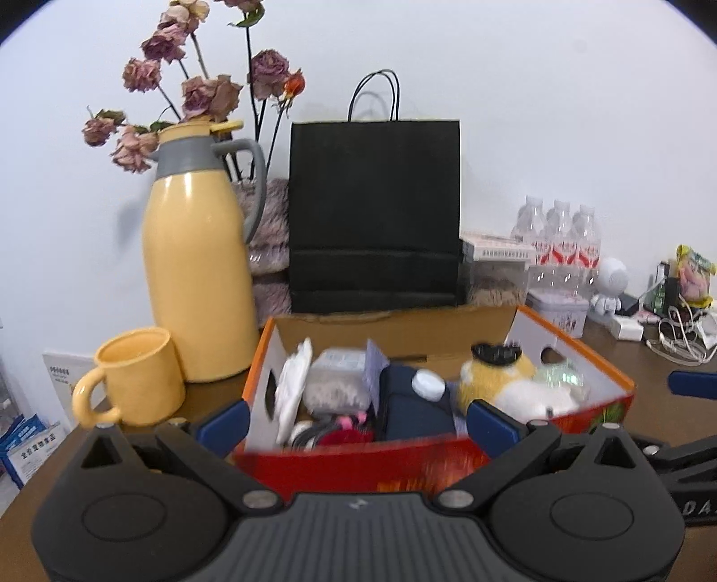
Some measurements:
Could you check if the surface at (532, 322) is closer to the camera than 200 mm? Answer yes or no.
No.
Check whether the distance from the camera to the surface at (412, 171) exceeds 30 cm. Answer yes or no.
Yes.
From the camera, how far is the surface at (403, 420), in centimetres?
24.8 cm.
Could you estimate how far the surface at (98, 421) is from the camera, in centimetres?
25.3 cm.
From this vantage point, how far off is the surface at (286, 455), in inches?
7.2 in.
